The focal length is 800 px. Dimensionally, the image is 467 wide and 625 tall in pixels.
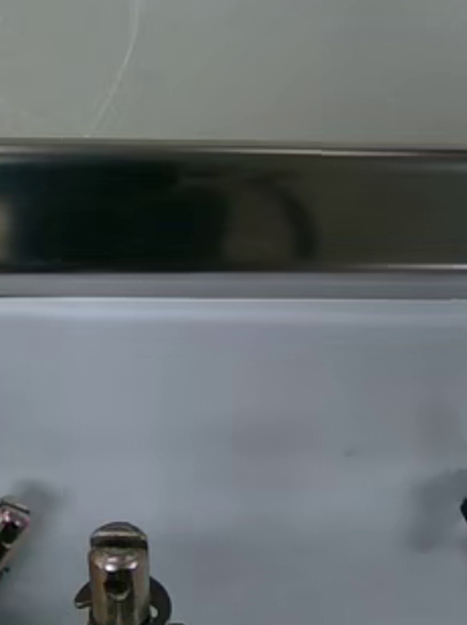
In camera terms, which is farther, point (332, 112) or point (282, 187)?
point (332, 112)

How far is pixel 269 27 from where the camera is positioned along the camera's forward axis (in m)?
0.103

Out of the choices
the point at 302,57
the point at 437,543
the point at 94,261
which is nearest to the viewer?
the point at 94,261

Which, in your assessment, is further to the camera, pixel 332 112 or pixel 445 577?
pixel 445 577

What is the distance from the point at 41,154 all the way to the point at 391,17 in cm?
5.7

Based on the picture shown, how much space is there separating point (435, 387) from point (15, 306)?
62 millimetres

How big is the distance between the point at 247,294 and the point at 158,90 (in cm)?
2.9

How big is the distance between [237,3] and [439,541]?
0.086 meters

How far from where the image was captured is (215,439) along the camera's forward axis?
11.5 cm

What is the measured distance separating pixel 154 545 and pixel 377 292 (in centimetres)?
4.9

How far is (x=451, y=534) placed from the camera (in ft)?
0.421

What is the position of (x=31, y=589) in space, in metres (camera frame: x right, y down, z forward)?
(-0.030, 0.042, 0.116)

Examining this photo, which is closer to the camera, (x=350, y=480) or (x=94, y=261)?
(x=94, y=261)

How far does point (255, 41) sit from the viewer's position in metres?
0.104

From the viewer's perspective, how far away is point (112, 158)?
7.2cm

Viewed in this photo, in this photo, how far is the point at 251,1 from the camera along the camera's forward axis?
0.335 feet

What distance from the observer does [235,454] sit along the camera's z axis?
0.116m

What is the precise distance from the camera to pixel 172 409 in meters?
0.112

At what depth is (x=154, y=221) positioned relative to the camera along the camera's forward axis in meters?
0.074

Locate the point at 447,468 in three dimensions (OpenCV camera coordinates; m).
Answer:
(0.032, 0.024, 0.125)

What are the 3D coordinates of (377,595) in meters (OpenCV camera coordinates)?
(0.023, 0.045, 0.129)

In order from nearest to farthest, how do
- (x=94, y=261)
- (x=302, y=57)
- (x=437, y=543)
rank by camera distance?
(x=94, y=261)
(x=302, y=57)
(x=437, y=543)

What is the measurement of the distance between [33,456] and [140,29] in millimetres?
59
